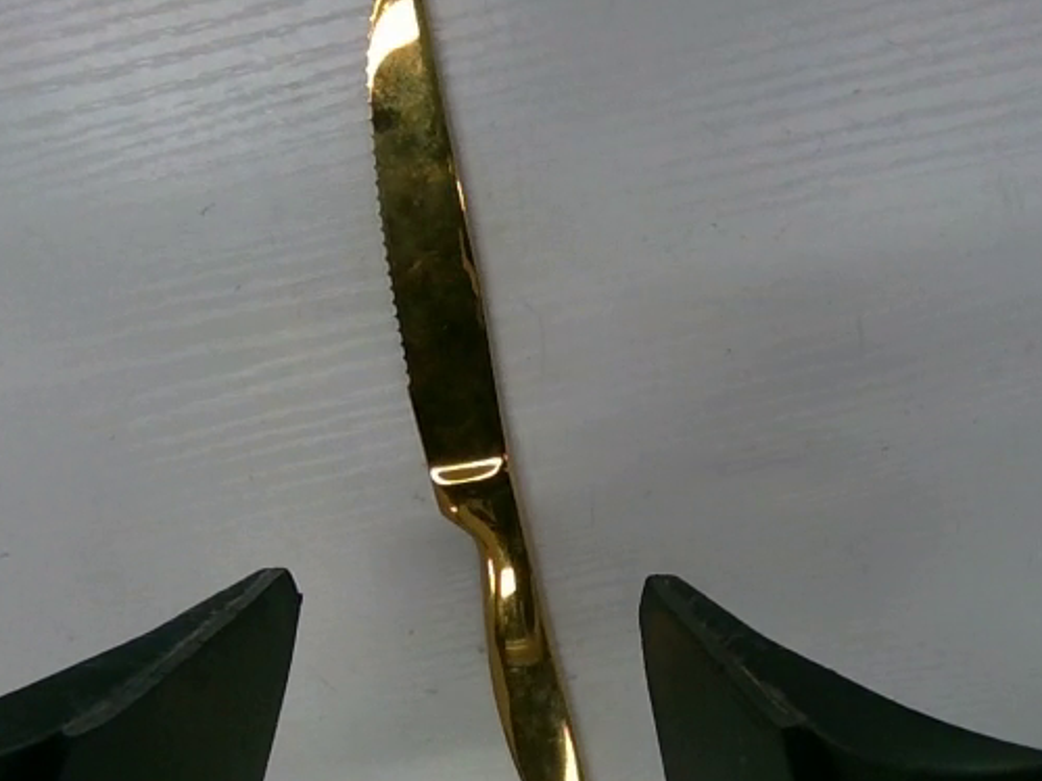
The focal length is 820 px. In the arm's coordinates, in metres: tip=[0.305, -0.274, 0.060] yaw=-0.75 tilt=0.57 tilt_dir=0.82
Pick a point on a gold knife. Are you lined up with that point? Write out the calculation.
Gold knife: pixel (424, 211)
Spot straight below the gripper: (474, 516)
Error right in the image ~ -0.009 m
Error up in the image ~ 0.065 m
Image right, in the arm's axes = (cos(yaw), sin(yaw)) = (cos(-0.75), sin(-0.75)) = (0.732, -0.682)
Image up, in the arm's axes = (-sin(yaw), cos(yaw)) = (0.682, 0.732)
Move = error right * image right + error up * image up = -0.009 * (0.732, -0.682) + 0.065 * (0.682, 0.732) = (0.038, 0.054) m
Goal = tip + move = (0.305, -0.274) + (0.038, 0.054) = (0.343, -0.220) m
Distance to move = sqrt(0.038**2 + 0.054**2) = 0.066 m
Lined up (within 0.02 m)? 0.066 >= 0.02, so no
